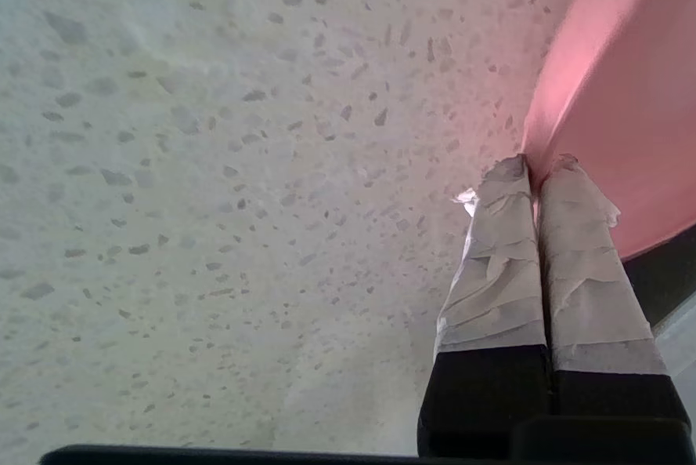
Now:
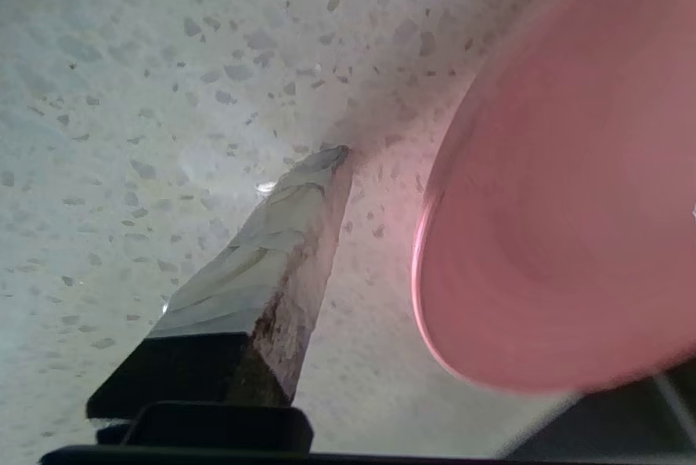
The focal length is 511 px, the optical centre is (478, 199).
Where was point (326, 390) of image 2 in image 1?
[314, 317]
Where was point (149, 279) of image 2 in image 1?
[91, 198]
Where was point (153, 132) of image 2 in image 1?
out of view
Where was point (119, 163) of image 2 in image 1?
[27, 19]
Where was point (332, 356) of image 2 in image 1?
[320, 277]
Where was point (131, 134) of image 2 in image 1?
out of view
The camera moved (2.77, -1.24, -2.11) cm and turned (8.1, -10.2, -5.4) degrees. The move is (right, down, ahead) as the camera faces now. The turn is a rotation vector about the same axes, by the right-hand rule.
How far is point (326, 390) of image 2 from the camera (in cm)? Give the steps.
In image 1: (314, 317)
Lens distortion: small
Corrected for the turn = (314, 317) rotated by (-8.1, 10.2, 5.4) degrees = (392, 377)
Disparity in x = 392 - 326 = 66 px
Pixels from centre = 392 - 478 = -86 px
Depth = (focal length * move right - pixels from centre * move ahead) / disparity = (511 * 2.77 - (-86) * (-2.11)) / 66 = (1415.47 - 181.46) / 66 = 1234.01 / 66 = 18.7 cm
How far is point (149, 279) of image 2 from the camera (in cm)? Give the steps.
In image 1: (91, 198)
Lens distortion: small
Corrected for the turn = (91, 198) rotated by (-8.1, 10.2, 5.4) degrees = (215, 238)
Disparity in x = 215 - 149 = 66 px
Pixels from centre = 215 - 478 = -263 px
Depth = (focal length * move right - pixels from centre * move ahead) / disparity = (511 * 2.77 - (-263) * (-2.11)) / 66 = (1415.47 - 554.93) / 66 = 860.54 / 66 = 13.0 cm
